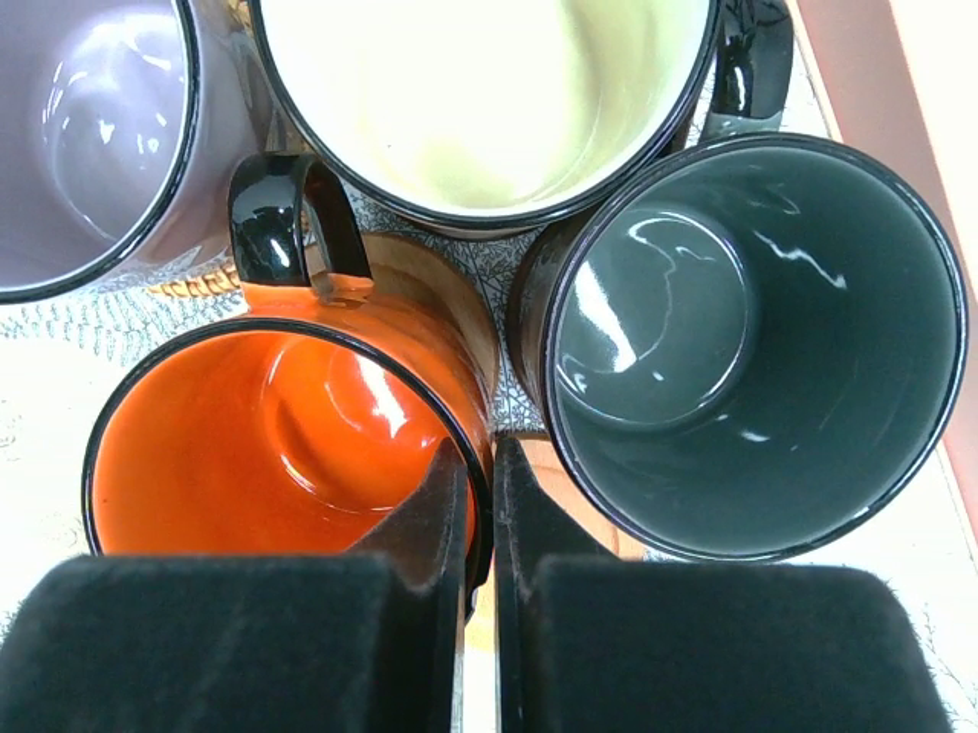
Prompt: How far is the grey-lilac cup at pixel (92, 129) from me, looking through this camera?
Response: It's 18.8 centimetres away.

Prompt: Could you tell me how far apart the cream cup at pixel (482, 92) and the orange cup at pixel (277, 435) really are?
Response: The distance is about 12.8 centimetres.

Prompt: Would the dark green cup at pixel (749, 344) make it through a 20 centimetres-wide passage? Write 1 for yes and 0 for no.
Response: 1

